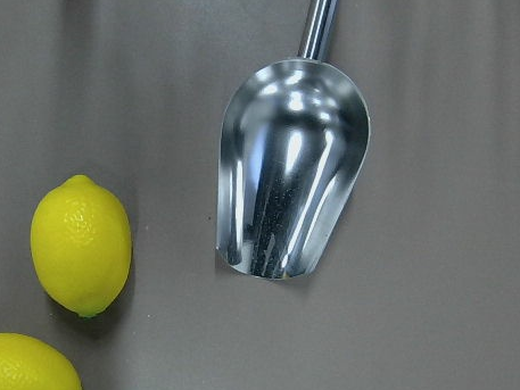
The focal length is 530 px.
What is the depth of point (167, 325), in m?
0.381
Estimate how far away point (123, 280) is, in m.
0.347
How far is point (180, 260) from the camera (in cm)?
38.3
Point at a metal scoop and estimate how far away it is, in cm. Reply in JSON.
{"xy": [296, 133], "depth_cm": 35.0}
